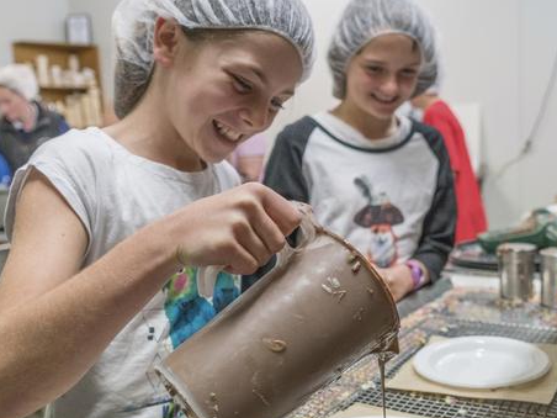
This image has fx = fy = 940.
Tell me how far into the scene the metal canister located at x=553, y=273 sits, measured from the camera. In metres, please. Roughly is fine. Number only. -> 1.4
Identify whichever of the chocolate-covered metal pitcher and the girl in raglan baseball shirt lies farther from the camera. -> girl in raglan baseball shirt
